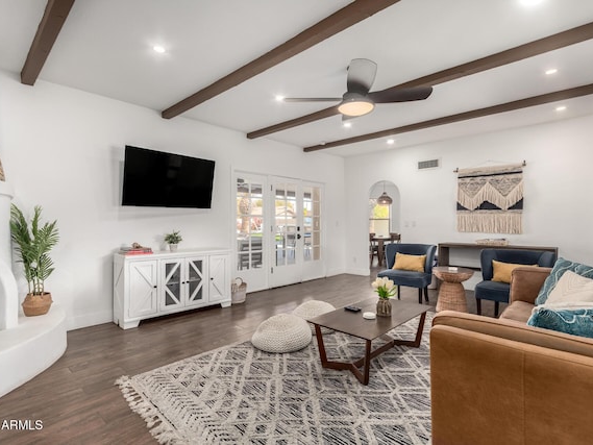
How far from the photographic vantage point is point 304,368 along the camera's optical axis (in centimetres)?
267

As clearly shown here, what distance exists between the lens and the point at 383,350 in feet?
9.37

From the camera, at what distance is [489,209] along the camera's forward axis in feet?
17.9

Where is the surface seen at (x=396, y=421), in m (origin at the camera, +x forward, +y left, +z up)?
(1.98, -0.62, -1.23)

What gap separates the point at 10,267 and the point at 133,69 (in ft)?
7.68

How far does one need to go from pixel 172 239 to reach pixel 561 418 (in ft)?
13.9

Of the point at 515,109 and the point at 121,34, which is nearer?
the point at 121,34

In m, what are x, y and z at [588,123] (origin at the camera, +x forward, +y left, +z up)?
(4.61, -4.25, 1.44)

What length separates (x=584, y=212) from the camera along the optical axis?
4653 mm

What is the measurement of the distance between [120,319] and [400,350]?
3.17 meters

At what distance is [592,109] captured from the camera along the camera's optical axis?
173 inches

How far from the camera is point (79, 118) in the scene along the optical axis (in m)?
3.81

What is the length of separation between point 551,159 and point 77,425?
21.1 ft

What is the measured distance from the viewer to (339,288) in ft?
19.5

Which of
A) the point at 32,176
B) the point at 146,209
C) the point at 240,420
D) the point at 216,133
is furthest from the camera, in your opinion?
the point at 216,133

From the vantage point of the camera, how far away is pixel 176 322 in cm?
398

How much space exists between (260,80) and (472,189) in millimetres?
4214

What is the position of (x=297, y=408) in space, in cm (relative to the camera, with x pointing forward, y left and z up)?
(213, -1, -123)

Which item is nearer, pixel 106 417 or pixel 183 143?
pixel 106 417

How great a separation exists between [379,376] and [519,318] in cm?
125

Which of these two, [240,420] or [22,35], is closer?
[240,420]

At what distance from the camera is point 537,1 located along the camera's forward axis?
2.20 m

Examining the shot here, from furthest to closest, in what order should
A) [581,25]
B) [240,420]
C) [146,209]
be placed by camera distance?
[146,209] > [581,25] > [240,420]
